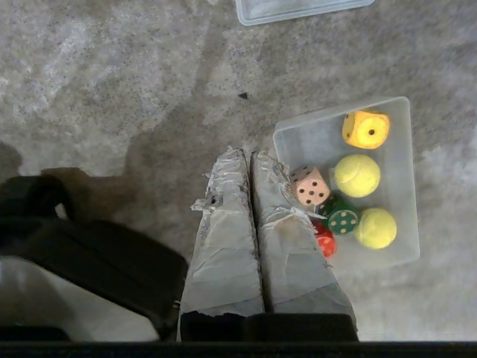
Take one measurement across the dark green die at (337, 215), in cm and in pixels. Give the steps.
Physical span ≈ 5.0 cm
Edge pixels: (327, 226), (350, 203)
Span in the image = √((350 − 327)² + (226 − 203)²) = 33 px
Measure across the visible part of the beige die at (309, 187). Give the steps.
Physical span ≈ 6.3 cm
Edge pixels: (298, 168), (319, 204)
Span in the image = √((319 − 298)² + (204 − 168)²) = 42 px
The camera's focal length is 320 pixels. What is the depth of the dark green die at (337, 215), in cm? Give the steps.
Depth = focal length × physical span / span in the image = 320 × 5.0 / 33 = 48.5 cm
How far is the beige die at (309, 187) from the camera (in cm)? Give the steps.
Depth = focal length × physical span / span in the image = 320 × 6.3 / 42 = 48.0 cm
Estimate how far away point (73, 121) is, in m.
0.515
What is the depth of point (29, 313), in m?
0.348
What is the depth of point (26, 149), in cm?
53.9
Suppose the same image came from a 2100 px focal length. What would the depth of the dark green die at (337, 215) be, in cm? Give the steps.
Depth = focal length × physical span / span in the image = 2100 × 5.0 / 33 = 318.2 cm
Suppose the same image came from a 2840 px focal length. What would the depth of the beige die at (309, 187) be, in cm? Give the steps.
Depth = focal length × physical span / span in the image = 2840 × 6.3 / 42 = 426.0 cm
